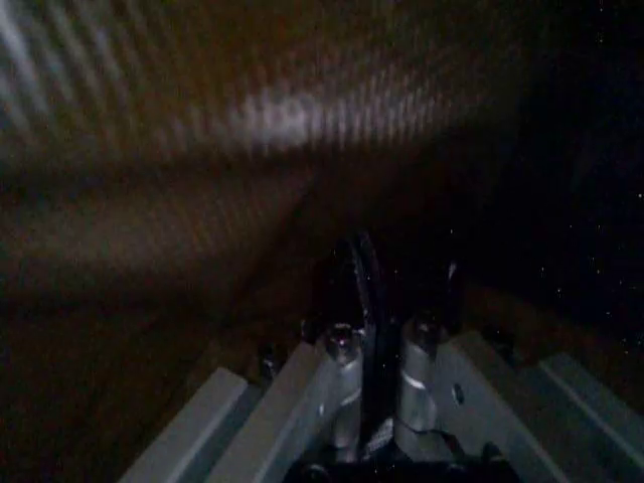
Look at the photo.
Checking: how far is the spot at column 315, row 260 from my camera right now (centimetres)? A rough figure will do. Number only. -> 14
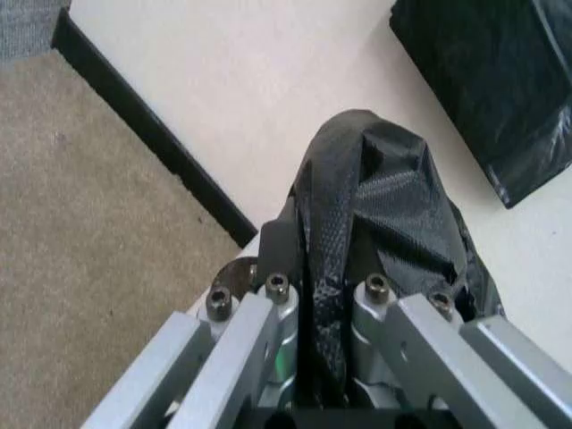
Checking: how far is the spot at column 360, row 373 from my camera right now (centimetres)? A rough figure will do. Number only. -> 9
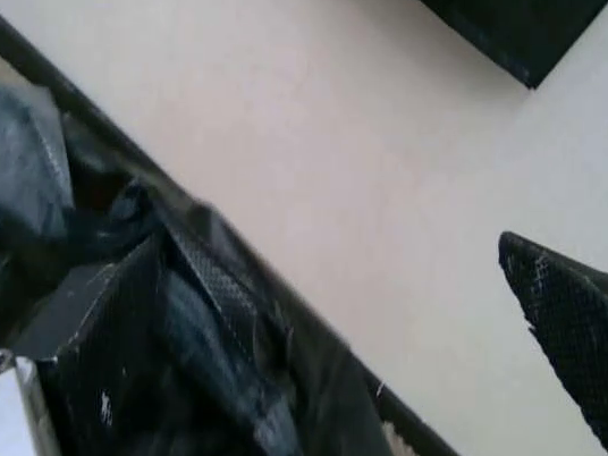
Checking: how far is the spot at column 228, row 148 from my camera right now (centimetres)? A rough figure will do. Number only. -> 49
